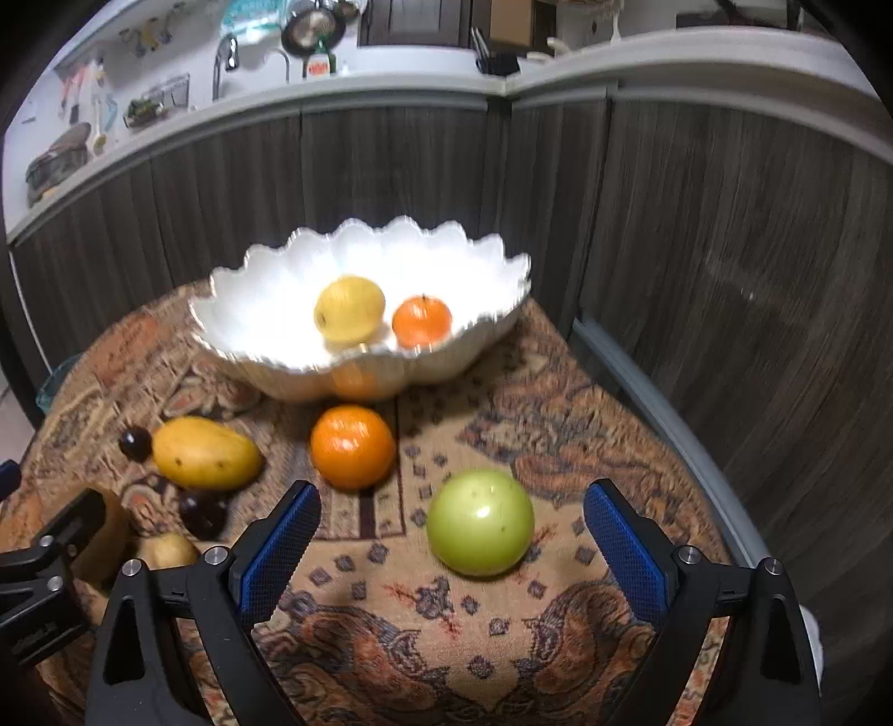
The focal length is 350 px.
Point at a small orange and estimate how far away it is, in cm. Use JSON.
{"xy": [422, 321], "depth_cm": 25.3}
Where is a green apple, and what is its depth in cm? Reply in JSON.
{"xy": [479, 522], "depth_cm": 12.6}
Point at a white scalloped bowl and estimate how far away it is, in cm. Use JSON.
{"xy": [262, 363], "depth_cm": 15.5}
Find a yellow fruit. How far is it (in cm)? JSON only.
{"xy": [349, 309], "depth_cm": 24.0}
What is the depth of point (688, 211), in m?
0.237
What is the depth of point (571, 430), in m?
0.214
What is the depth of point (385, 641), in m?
0.114
